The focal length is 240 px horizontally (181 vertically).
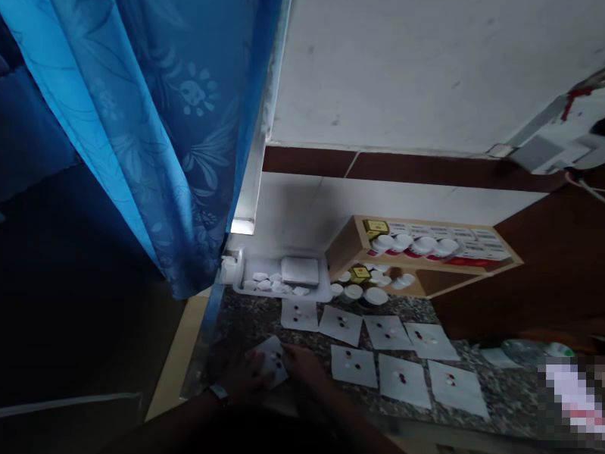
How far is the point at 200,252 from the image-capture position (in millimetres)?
730

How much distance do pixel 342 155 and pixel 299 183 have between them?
0.110 m

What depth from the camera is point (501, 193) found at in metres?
0.580

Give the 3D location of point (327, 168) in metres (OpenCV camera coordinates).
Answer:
(0.044, -0.150, 0.480)

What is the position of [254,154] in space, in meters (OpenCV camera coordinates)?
(-0.104, -0.213, 0.510)

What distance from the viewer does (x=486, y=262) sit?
2.164 feet

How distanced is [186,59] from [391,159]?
1.271 ft

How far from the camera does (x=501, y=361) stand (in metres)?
0.710

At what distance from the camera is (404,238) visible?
0.592 m

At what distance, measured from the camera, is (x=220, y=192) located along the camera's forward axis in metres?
0.383

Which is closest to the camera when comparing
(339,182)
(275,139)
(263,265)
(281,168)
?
(275,139)

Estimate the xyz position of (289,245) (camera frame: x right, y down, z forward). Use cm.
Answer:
(-4.4, 7.6, 75.9)

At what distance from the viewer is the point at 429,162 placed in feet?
1.598

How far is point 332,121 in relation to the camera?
400 millimetres

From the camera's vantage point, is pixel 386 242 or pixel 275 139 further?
pixel 386 242

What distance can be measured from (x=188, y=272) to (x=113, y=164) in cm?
53.4

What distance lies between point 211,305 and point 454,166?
69.3 centimetres

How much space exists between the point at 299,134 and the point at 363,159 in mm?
133

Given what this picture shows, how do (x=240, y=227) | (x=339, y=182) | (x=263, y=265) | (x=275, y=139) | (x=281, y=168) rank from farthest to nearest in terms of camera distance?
1. (x=263, y=265)
2. (x=240, y=227)
3. (x=339, y=182)
4. (x=281, y=168)
5. (x=275, y=139)

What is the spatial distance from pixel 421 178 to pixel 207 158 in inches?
16.01

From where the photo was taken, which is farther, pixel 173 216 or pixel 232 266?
pixel 232 266

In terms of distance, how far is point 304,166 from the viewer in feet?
1.543
